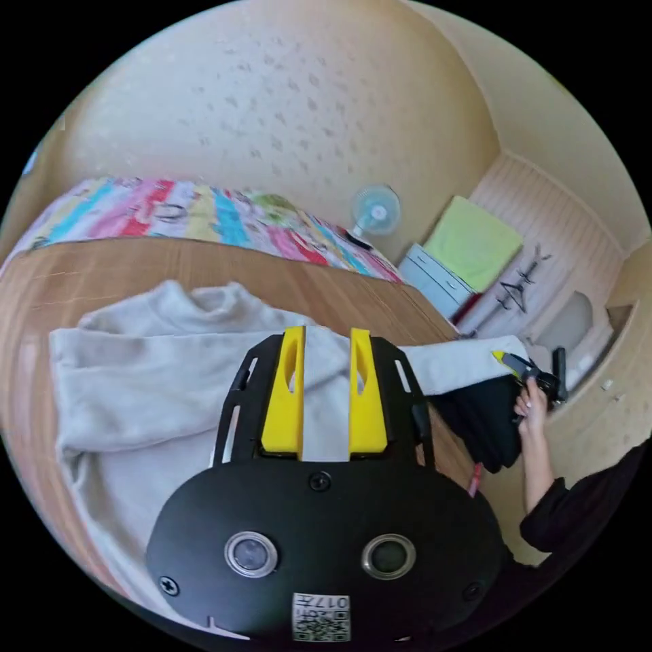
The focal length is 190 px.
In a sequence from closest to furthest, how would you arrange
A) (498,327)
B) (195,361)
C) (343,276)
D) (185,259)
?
1. (195,361)
2. (185,259)
3. (343,276)
4. (498,327)

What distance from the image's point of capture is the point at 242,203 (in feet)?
2.350

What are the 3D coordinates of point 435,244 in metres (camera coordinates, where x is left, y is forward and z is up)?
(-1.167, 1.783, 0.971)

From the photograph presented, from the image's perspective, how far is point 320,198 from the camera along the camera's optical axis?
1.093 m

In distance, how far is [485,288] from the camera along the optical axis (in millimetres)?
1485

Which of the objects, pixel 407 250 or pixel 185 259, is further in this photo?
pixel 407 250

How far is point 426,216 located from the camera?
5.390 ft

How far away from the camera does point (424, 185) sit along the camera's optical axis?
4.295ft

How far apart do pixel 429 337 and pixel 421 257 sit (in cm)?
151.2

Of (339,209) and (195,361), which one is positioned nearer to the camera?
(195,361)

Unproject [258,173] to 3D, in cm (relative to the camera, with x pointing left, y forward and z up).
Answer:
(39.0, 79.4, 87.4)

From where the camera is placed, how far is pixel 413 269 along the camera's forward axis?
6.170 ft

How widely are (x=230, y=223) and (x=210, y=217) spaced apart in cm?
7.4

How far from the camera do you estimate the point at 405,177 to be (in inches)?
47.01

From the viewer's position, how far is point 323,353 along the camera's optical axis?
1.007 ft

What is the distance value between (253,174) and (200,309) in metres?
1.031

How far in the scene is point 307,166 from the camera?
34.83 inches

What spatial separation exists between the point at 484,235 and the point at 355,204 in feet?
4.583

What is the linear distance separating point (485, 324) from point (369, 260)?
5.276 feet

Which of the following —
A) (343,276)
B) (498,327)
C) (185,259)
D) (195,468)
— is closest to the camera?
(195,468)

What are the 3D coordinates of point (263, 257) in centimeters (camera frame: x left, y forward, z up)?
(18.2, 48.5, 20.8)

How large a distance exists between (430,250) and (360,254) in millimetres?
1317
